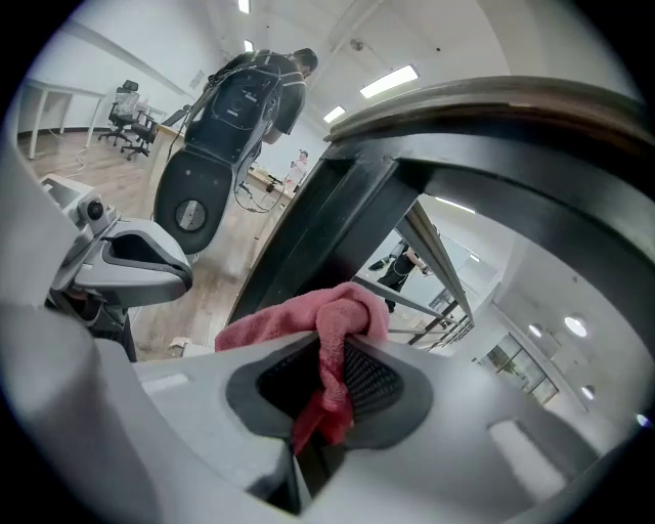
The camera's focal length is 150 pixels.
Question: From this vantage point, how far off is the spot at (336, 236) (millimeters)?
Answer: 102 millimeters.

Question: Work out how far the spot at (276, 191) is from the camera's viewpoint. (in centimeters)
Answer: Roughly 99.8 centimeters from the viewpoint.

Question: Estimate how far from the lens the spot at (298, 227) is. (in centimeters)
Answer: Looks like 23.9 centimeters.

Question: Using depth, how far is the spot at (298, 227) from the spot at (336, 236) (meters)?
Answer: About 0.152 meters apart.

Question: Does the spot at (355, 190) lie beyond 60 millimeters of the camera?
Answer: yes

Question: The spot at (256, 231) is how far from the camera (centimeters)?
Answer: Its depth is about 191.5 centimeters.

